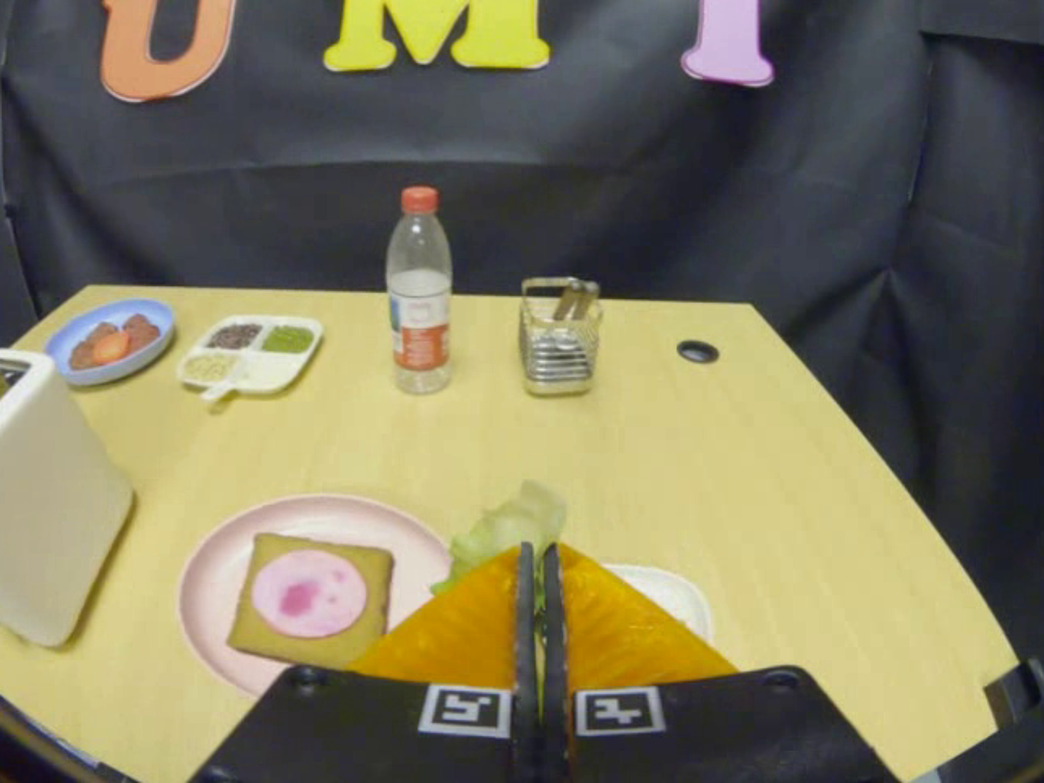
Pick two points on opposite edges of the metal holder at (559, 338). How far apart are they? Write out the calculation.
Real size ≈ 9.0 cm
Opposite edges: (518, 337), (599, 337)
Size in the image = 599 - 518 = 81 px
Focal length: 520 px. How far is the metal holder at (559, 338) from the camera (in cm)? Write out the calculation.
Depth = focal length * real size / size in the image = 520 * 9.0 / 81 = 57.8 cm
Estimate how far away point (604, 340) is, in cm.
69.0
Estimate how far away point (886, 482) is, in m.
0.427
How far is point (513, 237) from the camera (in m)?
0.864
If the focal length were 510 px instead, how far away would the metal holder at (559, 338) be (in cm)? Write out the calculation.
Depth = focal length * real size / size in the image = 510 * 9.0 / 81 = 56.7 cm
